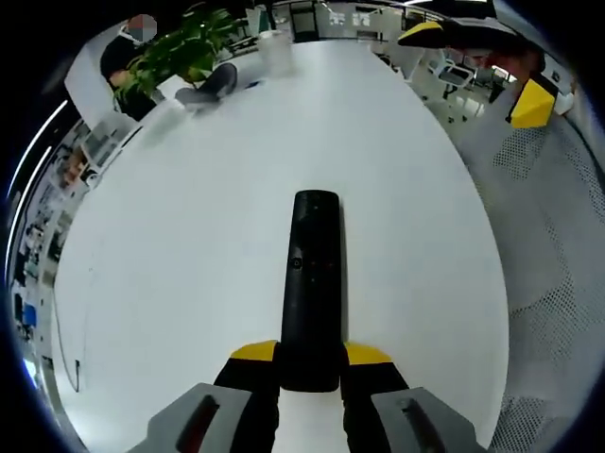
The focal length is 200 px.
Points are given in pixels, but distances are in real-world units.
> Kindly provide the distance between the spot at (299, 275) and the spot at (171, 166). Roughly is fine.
Approximately 30cm.
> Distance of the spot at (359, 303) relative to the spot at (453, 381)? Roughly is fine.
That's roughly 10cm.
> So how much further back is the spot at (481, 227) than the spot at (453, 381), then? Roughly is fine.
The spot at (481, 227) is 5cm farther back.
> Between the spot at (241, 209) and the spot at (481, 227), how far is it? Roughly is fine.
Around 24cm.
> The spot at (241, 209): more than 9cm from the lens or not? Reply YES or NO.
YES
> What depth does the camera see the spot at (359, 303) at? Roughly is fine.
It's roughly 14cm from the lens.
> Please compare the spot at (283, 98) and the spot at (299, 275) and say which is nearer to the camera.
The spot at (299, 275), by the look of it.
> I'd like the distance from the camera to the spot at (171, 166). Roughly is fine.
25cm or so.
